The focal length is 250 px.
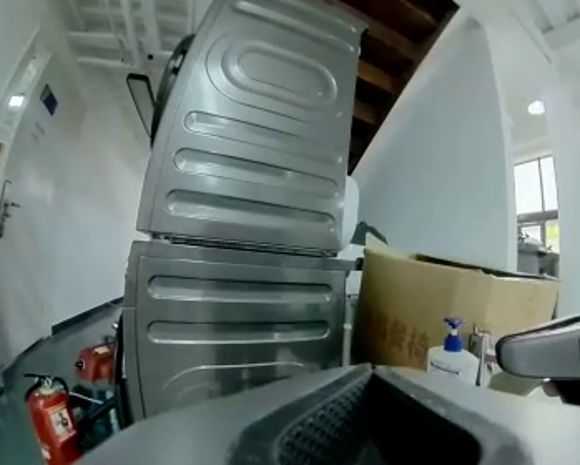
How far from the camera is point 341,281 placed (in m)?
0.619

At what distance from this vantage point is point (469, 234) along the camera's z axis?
995 millimetres

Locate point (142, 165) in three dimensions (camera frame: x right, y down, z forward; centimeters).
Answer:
(-230.1, -102.3, 379.0)

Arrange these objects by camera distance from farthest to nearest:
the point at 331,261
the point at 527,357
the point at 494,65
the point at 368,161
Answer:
1. the point at 368,161
2. the point at 494,65
3. the point at 331,261
4. the point at 527,357

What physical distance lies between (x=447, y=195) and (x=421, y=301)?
852mm

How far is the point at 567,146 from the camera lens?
99.9 cm

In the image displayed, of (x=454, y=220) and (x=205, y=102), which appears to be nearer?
(x=205, y=102)

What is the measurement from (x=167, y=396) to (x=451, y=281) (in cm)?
70.2

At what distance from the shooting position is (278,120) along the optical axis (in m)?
0.604

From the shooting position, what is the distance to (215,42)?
1.865 ft

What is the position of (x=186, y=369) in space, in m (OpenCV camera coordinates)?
(-0.232, 0.282, 0.500)

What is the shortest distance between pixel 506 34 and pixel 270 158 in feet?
5.605

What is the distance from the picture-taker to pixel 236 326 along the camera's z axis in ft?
1.765

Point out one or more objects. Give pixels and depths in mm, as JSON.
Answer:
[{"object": "small bottle", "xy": [452, 349], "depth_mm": 309}]

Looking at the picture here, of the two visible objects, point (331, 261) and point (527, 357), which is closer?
point (527, 357)

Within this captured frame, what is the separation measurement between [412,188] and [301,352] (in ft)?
4.185

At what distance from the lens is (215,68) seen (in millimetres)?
566

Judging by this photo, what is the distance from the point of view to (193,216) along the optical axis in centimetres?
53.4
